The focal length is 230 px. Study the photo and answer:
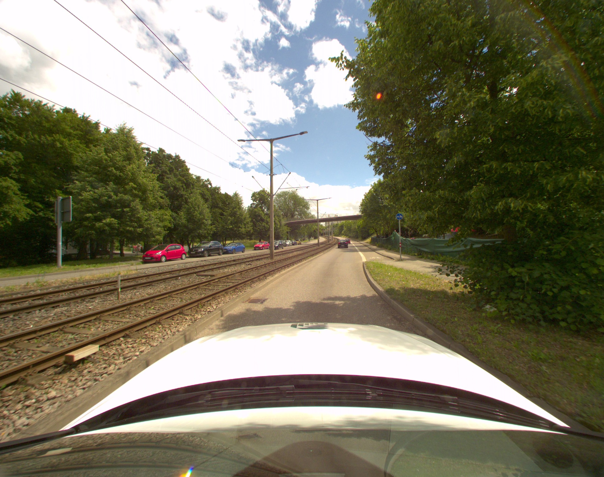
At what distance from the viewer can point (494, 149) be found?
10.3 feet

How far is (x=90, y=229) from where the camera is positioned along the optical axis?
16.5 m

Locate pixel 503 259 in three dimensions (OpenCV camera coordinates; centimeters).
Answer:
(339, 37, 388)

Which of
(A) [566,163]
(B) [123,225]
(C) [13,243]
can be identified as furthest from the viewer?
(C) [13,243]

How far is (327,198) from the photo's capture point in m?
48.4

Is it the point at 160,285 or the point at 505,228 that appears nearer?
the point at 505,228

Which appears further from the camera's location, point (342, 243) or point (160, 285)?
point (342, 243)

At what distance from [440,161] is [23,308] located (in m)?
9.74

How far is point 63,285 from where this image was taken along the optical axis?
7949mm

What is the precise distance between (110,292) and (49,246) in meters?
26.2

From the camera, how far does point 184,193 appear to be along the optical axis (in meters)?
32.3

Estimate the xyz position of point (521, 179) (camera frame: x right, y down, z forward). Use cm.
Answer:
(339, -89, 356)

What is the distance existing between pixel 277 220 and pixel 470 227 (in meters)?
55.1

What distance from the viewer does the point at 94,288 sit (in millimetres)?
7905

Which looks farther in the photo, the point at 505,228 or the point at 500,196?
the point at 505,228

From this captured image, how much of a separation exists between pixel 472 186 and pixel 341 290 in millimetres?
4048

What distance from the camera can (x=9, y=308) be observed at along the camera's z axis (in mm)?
5102

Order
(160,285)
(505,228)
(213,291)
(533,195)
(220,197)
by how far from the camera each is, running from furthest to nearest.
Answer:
(220,197) > (160,285) > (213,291) > (505,228) > (533,195)

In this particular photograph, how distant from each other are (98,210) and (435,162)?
21262 mm

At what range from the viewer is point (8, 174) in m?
19.0

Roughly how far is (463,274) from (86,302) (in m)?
9.07

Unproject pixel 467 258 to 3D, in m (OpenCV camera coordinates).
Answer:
(2.92, 0.38, 4.09)

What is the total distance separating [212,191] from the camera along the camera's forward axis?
41.4 meters
